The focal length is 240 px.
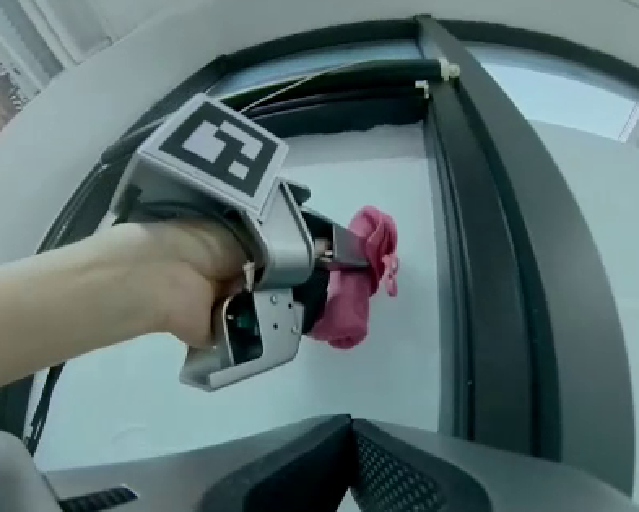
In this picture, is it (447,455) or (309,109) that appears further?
(309,109)

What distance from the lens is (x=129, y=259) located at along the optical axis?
0.356ft

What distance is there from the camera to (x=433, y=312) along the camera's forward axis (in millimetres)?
223

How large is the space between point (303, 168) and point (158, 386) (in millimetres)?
386

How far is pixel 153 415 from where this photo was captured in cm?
23.6

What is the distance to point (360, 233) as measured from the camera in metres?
0.233

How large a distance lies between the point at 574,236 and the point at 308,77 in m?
0.437

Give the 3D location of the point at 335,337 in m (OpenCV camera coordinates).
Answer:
(0.013, 0.068, 0.199)

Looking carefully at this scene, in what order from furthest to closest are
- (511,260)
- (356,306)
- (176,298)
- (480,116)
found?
1. (480,116)
2. (356,306)
3. (511,260)
4. (176,298)

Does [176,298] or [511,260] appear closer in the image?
[176,298]

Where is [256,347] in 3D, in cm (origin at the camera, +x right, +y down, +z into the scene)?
(-3.6, 4.9, 12.9)

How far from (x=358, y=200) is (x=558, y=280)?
0.856 ft

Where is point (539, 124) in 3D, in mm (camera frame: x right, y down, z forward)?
(425, -289, 361)

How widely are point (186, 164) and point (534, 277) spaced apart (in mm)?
211

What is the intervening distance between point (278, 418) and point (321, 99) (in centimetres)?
47.6

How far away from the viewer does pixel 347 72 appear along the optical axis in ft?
1.207

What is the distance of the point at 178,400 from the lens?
240 mm

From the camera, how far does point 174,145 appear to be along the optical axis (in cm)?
11.2

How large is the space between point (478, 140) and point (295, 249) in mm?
231

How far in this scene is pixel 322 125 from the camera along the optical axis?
0.452 m

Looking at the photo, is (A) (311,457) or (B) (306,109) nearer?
(A) (311,457)

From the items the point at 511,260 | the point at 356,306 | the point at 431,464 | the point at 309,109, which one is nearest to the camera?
the point at 431,464

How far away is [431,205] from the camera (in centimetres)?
30.2
